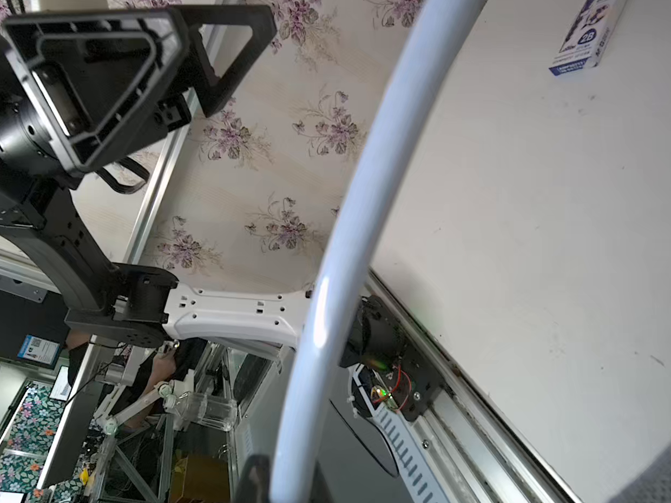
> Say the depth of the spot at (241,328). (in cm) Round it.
44 centimetres.
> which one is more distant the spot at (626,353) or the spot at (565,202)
The spot at (565,202).
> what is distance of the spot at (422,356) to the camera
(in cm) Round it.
49 centimetres.
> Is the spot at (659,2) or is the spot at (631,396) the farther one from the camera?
The spot at (659,2).
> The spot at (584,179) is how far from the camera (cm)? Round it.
42 centimetres.
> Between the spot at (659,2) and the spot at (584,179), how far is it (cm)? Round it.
17 centimetres.
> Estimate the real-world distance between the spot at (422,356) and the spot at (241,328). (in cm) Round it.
23 centimetres.
